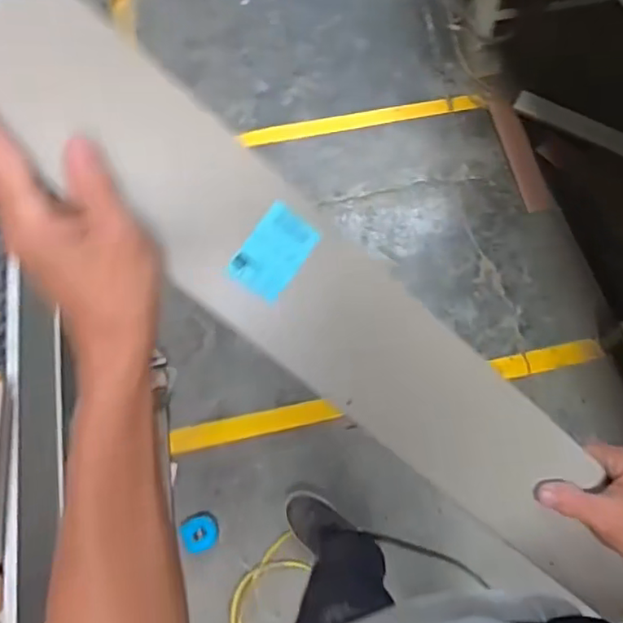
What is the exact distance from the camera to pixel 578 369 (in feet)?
4.770

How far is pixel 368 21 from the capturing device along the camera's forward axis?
1.907 metres

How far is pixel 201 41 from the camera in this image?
2.035 metres

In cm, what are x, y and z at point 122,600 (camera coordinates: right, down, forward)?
(-9.8, 15.4, 36.3)

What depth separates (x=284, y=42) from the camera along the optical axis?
1987 mm

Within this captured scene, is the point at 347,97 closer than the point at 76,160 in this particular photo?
No

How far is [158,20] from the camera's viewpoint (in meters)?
2.057

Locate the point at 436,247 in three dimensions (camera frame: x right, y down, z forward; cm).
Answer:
(35.0, -18.1, 158.3)

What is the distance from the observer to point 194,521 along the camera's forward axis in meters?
1.452

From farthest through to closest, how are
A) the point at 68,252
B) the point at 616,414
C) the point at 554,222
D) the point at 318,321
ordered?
the point at 554,222
the point at 616,414
the point at 318,321
the point at 68,252

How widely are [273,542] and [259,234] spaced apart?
1153 millimetres

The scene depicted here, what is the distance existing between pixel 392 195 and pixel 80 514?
4.768 ft

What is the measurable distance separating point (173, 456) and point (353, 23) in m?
1.460

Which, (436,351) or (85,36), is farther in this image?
(436,351)

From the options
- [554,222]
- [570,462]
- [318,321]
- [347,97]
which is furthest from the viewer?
[347,97]

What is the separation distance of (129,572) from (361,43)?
6.179 ft

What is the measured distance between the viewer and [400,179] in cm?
173.8

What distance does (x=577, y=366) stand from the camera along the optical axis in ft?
4.774

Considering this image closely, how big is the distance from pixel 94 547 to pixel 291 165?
156.0cm

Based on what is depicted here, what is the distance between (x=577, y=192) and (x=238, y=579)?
4.225ft

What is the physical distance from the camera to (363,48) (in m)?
1.901

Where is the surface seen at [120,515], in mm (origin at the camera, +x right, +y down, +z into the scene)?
(-102, 110, 364)

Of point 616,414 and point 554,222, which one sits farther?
point 554,222
